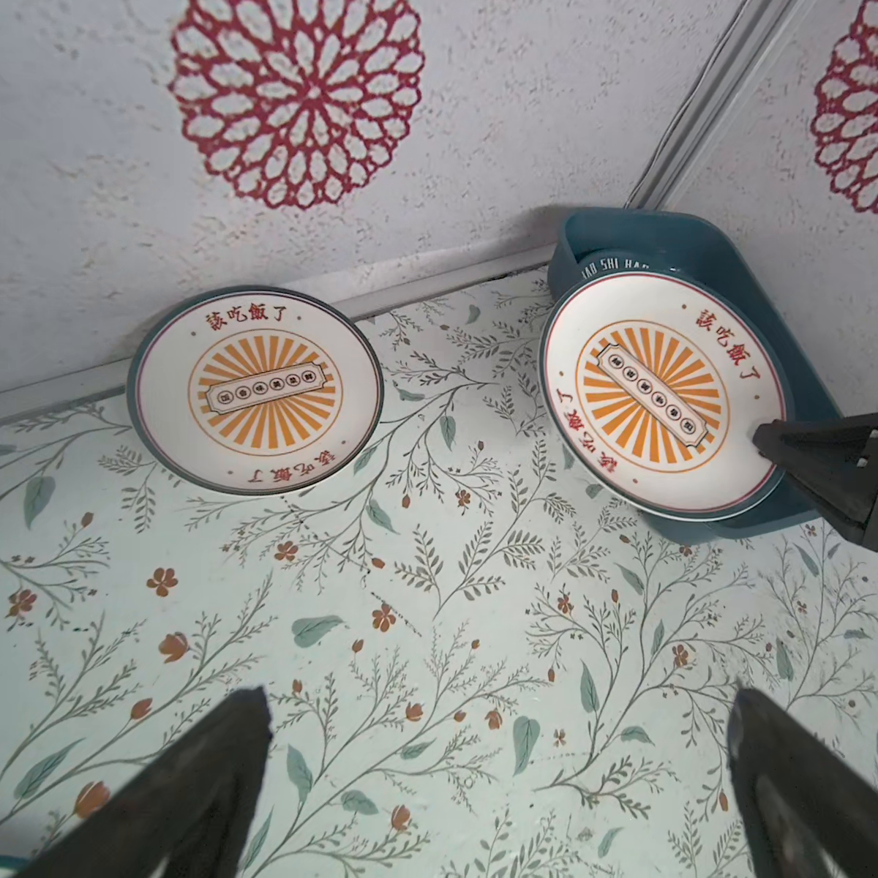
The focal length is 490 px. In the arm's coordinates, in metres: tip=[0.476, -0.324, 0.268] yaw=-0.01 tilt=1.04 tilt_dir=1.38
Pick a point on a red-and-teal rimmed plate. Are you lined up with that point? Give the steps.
Red-and-teal rimmed plate: pixel (662, 373)
Spot straight below the gripper: (368, 745)
Gap right in the picture ≈ 0.163 m
Gap up in the picture ≈ 0.208 m
Picture right, in the arm's axes = (cos(yaw), sin(yaw)) = (cos(-0.01), sin(-0.01)) = (1.000, -0.010)
Picture up, in the arm's axes = (-sin(yaw), cos(yaw)) = (0.010, 1.000)
Move = gap right × picture right + gap up × picture up = 0.163 × (1.000, -0.010) + 0.208 × (0.010, 1.000) = (0.165, 0.206) m
Goal = tip + move = (0.476, -0.324) + (0.165, 0.206) = (0.641, -0.118) m
Distance to move = √(0.165² + 0.206²) = 0.264 m
Lined up (within 0.02 m)? 0.264 ≥ 0.02, so no
